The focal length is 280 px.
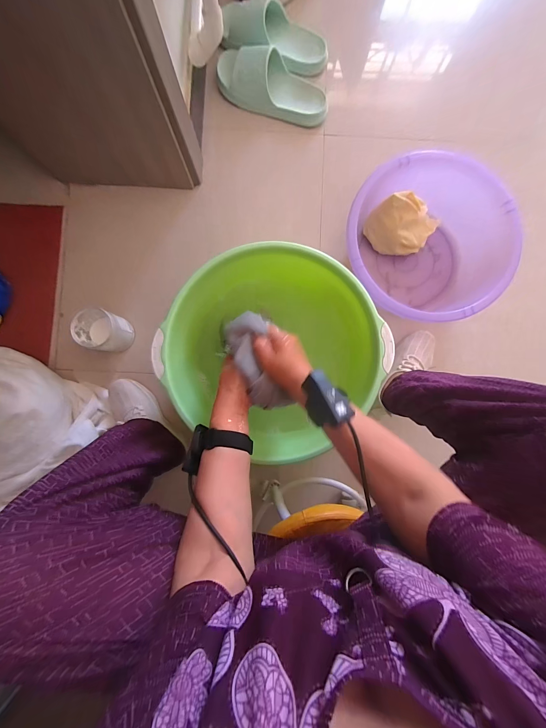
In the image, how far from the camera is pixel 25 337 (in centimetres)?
69.9

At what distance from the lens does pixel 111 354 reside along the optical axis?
2.147ft

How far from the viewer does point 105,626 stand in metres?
0.25

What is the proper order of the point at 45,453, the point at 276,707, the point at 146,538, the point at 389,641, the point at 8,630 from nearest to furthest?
1. the point at 276,707
2. the point at 389,641
3. the point at 8,630
4. the point at 146,538
5. the point at 45,453

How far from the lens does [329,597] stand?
241mm

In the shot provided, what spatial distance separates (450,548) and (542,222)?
856 mm

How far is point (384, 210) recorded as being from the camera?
0.60 meters

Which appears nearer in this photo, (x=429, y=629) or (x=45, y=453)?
(x=429, y=629)

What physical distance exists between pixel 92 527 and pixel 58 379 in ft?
1.41

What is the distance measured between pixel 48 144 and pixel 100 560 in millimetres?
755

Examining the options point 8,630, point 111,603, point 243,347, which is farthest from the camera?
point 243,347

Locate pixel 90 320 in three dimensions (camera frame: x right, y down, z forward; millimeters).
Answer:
(-382, -91, 595)

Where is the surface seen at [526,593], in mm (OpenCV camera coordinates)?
(161, 146, 181)

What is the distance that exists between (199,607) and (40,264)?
815mm

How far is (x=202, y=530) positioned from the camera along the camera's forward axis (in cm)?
32.5

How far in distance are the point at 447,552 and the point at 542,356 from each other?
67.5 cm

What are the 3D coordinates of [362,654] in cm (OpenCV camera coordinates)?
(5.8, 18.8, 18.4)

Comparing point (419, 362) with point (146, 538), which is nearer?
point (146, 538)

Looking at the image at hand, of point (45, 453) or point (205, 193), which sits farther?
point (205, 193)

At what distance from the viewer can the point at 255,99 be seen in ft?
2.16

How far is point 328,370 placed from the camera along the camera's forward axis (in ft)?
1.93

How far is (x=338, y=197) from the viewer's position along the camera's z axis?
67.6cm

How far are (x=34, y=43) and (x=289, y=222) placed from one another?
48.2 centimetres
